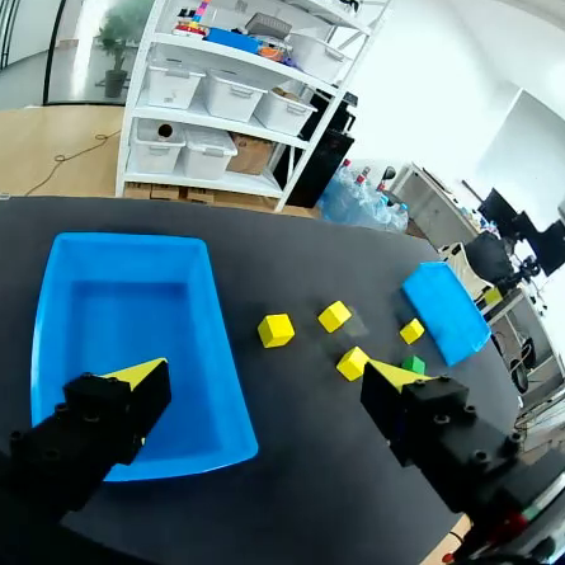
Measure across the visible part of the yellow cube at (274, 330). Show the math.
True size: about 4.0 cm
Edge pixels: (259, 332), (292, 328)
Size in pixels = sqrt((292 - 259)^2 + (332 - 328)^2) = 33 px
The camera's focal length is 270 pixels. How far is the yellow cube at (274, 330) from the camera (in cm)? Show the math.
Distance from the camera = focal length * true size / size in pixels = 270 * 4.0 / 33 = 32.7 cm
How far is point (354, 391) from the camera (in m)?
0.321
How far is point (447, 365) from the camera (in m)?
0.432
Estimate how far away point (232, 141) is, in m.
1.560
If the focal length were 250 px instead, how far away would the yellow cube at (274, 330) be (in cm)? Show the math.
Distance from the camera = focal length * true size / size in pixels = 250 * 4.0 / 33 = 30.3 cm
